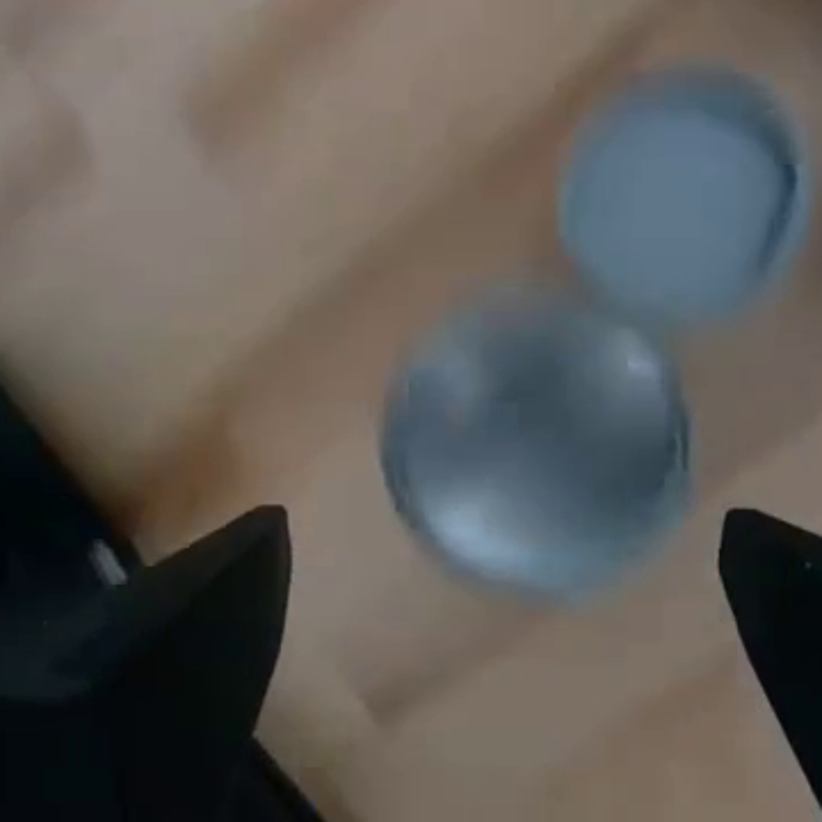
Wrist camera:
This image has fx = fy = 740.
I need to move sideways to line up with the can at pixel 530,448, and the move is 0.7 centimetres to the right.
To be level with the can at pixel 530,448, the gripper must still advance 5.0 centimetres.
